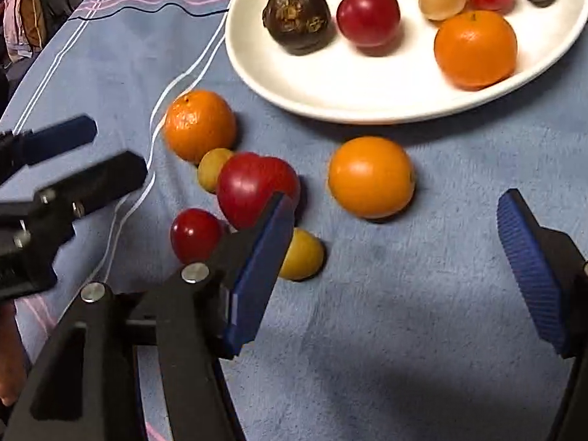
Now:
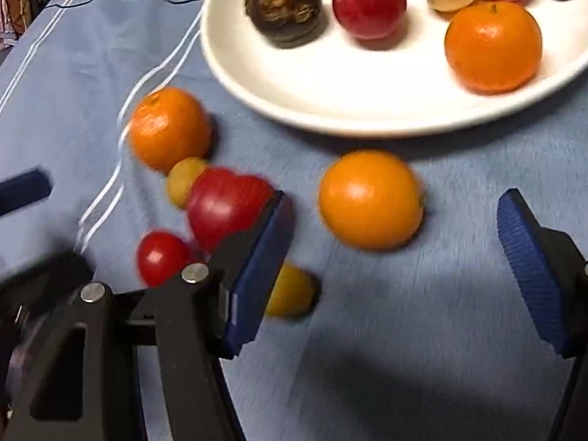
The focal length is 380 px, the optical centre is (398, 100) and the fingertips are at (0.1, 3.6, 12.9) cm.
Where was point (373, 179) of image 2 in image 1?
[372, 160]
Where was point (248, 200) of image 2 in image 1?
[269, 178]
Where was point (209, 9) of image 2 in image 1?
[232, 21]
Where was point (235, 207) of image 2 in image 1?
[259, 184]
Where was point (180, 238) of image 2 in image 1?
[211, 215]
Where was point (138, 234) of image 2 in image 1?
[171, 216]
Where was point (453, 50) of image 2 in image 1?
[441, 54]
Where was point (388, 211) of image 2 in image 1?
[385, 186]
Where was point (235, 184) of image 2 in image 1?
[258, 166]
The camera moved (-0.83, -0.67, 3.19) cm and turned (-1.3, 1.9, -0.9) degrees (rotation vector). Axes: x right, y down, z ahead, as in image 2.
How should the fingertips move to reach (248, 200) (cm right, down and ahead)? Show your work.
Match in image 1: (269, 178)
Lens distortion: too large to triangulate
Depth ≈ 12.9 cm
Right of the camera ≈ -5.5 cm
Down from the camera ≈ 3.7 cm
From the fingertips = (right, down, depth) - fingertips = (-5.5, 3.7, 12.9) - (0.1, 3.6, 12.9) = (-5.6, 0.1, 0.0) cm
Between the fingers? no
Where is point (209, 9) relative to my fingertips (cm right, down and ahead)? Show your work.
Match in image 1: (232, 21)
Lens distortion: too large to triangulate
Depth ≈ 20.9 cm
Right of the camera ≈ -11.6 cm
Down from the camera ≈ -5.6 cm
From the fingertips = (right, down, depth) - fingertips = (-11.6, -5.6, 20.9) - (0.1, 3.6, 12.9) = (-11.7, -9.2, 8.0) cm
Between the fingers? no
